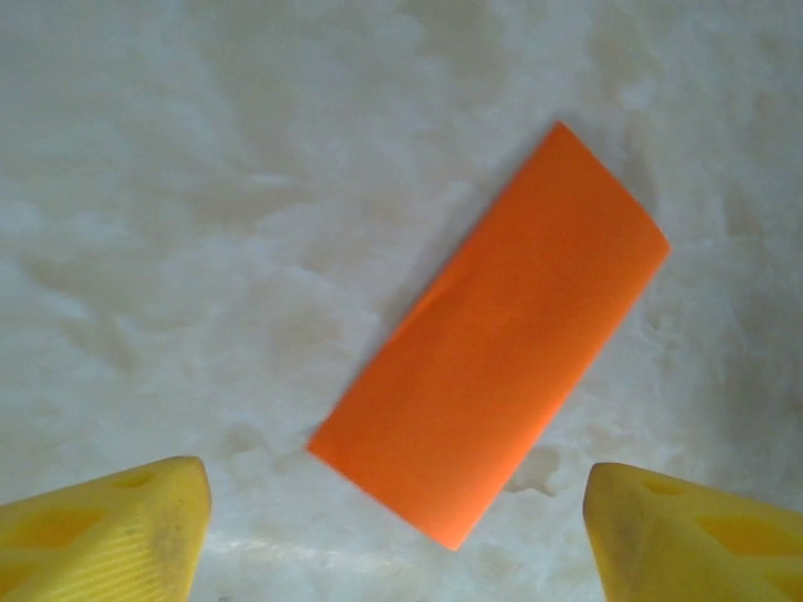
Q: The length of the orange paper is what?
(A) 29.9 centimeters (B) 44.7 centimeters (C) 20.0 centimeters (D) 66.8 centimeters
A: (C)
